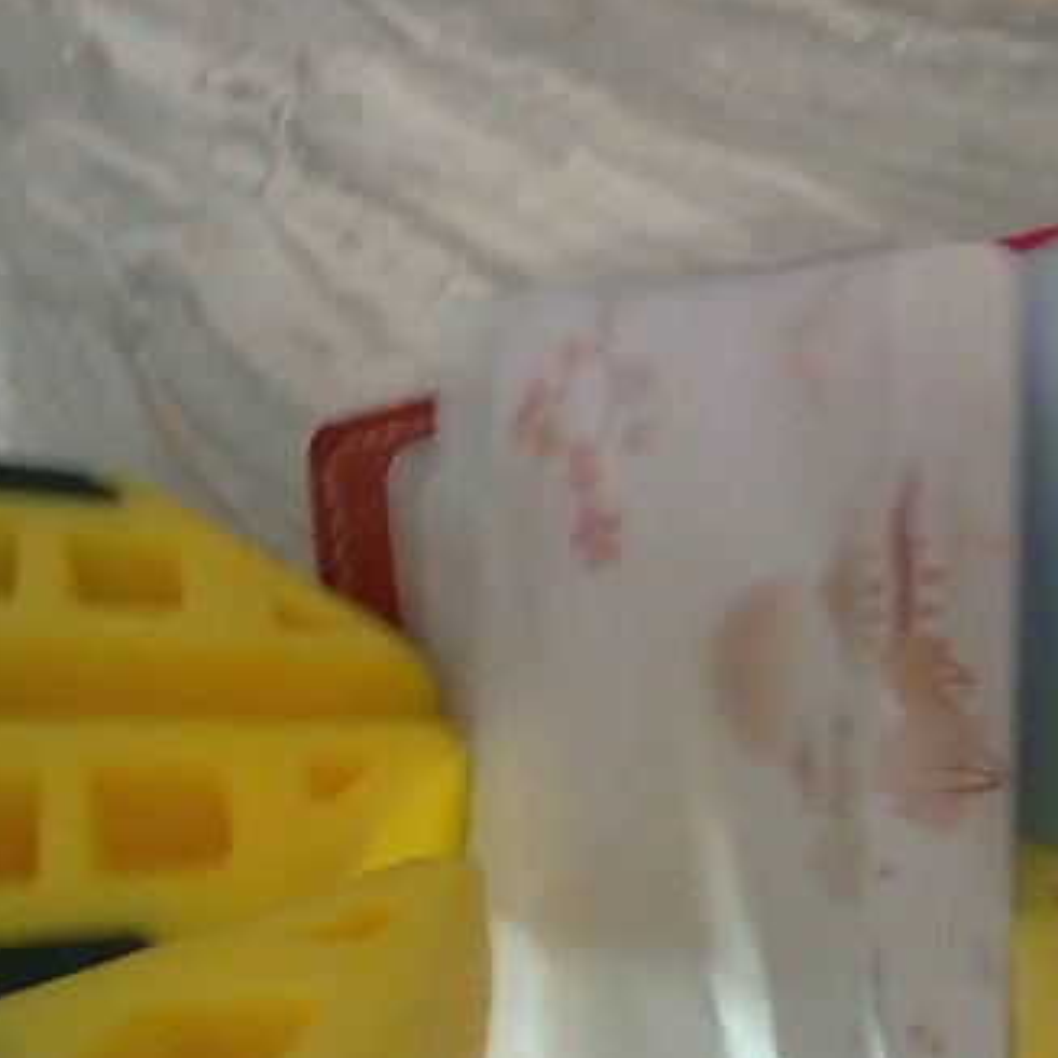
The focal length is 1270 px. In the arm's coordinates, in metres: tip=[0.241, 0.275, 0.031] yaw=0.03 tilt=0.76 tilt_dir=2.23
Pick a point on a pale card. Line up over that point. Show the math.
Pale card: pixel (752, 622)
Going straight down, the gripper lands at: (717, 910)
Gap right in the picture: about 0.006 m
Gap up in the picture: about 0.022 m
Picture right, in the arm's axes = (cos(yaw), sin(yaw)) = (cos(0.03), sin(0.03)) = (1.000, 0.030)
Picture up, in the arm's axes = (-sin(yaw), cos(yaw)) = (-0.030, 1.000)
Move = gap right * picture right + gap up * picture up = 0.006 * (1.000, 0.030) + 0.022 * (-0.030, 1.000) = (0.005, 0.022) m
Goal = tip + move = (0.241, 0.275) + (0.005, 0.022) = (0.246, 0.297) m
Length of the move = sqrt(0.005^2 + 0.022^2) = 0.023 m
Already lined up (within 0.02 m)? 0.023 >= 0.02, so no
